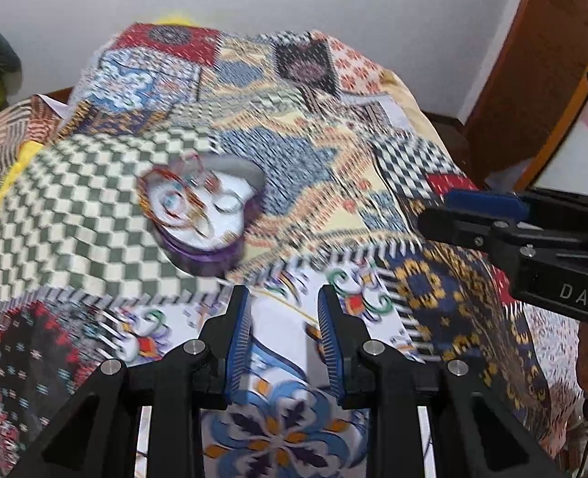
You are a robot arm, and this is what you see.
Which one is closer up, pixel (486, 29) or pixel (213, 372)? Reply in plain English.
Of the two, pixel (486, 29) and pixel (213, 372), the one nearest the camera is pixel (213, 372).
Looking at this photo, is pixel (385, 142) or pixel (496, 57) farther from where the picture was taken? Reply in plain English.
Between pixel (385, 142) and pixel (496, 57), the greater distance from the camera belongs to pixel (496, 57).
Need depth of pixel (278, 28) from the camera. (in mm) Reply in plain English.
Pixel (278, 28) lies at roughly 1105 millimetres from the camera.
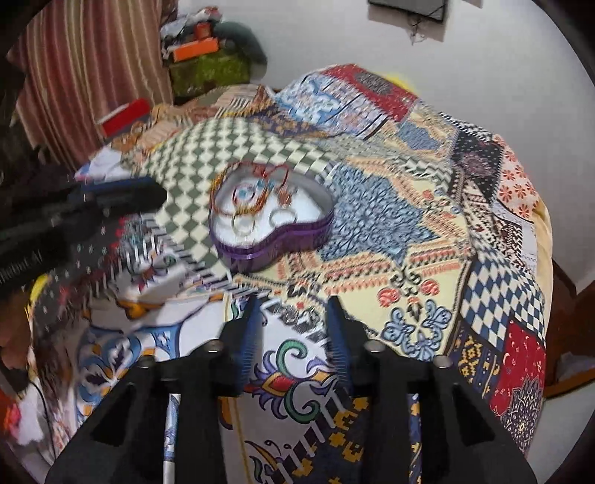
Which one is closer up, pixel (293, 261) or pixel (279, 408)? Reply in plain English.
Of the two, pixel (293, 261) and pixel (279, 408), the one nearest the camera is pixel (279, 408).
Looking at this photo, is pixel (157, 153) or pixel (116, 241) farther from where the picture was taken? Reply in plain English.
Between pixel (157, 153) and pixel (116, 241), the greater distance from the camera belongs to pixel (157, 153).
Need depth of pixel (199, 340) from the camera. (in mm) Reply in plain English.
Pixel (199, 340) lies at roughly 119 millimetres from the camera.
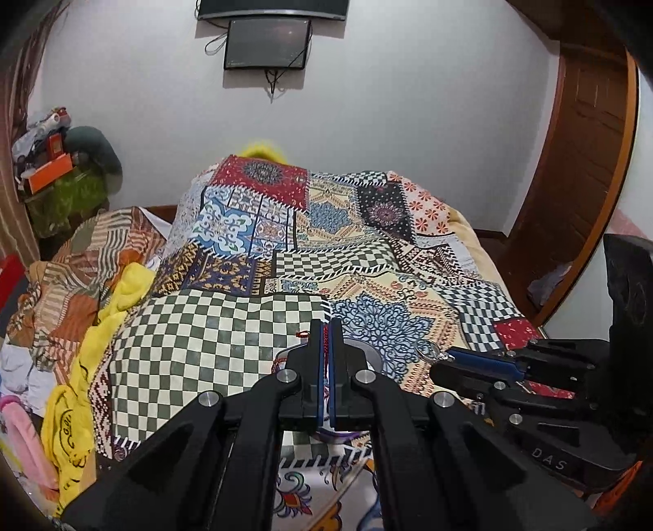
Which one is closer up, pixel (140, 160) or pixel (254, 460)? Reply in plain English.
Of the two, pixel (140, 160) and pixel (254, 460), the one nearest the camera is pixel (254, 460).
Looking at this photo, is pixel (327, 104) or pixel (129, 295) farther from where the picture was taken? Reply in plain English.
Between pixel (327, 104) and pixel (129, 295), the greater distance from the camera belongs to pixel (327, 104).
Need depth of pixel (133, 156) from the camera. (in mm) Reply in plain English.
Pixel (133, 156) lies at roughly 1037 millimetres from the camera.
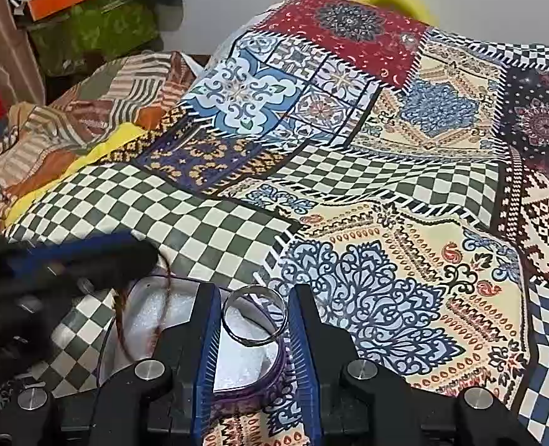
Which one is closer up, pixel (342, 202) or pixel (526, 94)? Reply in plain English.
Of the two, pixel (342, 202) and pixel (526, 94), the one nearest the camera is pixel (342, 202).
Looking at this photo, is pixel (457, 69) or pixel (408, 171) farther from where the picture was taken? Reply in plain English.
Between pixel (457, 69) and pixel (408, 171), the greater distance from the camera belongs to pixel (457, 69).
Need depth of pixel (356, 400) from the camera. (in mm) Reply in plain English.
Pixel (356, 400) lies at roughly 75 millimetres from the camera.
